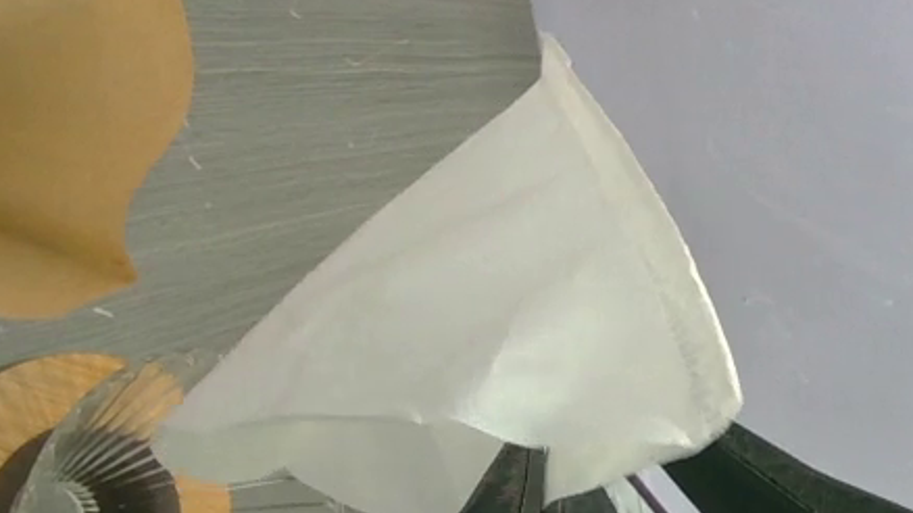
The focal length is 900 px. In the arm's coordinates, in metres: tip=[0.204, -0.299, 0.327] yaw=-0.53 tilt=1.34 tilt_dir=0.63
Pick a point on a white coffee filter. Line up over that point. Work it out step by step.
White coffee filter: pixel (501, 324)
Spot straight below the gripper: (373, 478)
Offset right in the image ≈ 0.005 m
Offset up in the image ≈ 0.027 m
Image right, in the arm's axes = (cos(yaw), sin(yaw)) = (cos(-0.53), sin(-0.53)) = (0.863, -0.506)
Image up, in the arm's axes = (-sin(yaw), cos(yaw)) = (0.506, 0.863)
Move = offset right * image right + offset up * image up = 0.005 * (0.863, -0.506) + 0.027 * (0.506, 0.863) = (0.018, 0.021) m
Target = tip + move = (0.204, -0.299) + (0.018, 0.021) = (0.222, -0.278) m
Distance to move = sqrt(0.018^2 + 0.021^2) = 0.028 m
Lined up to begin with (within 0.02 m)? 0.028 >= 0.02, so no
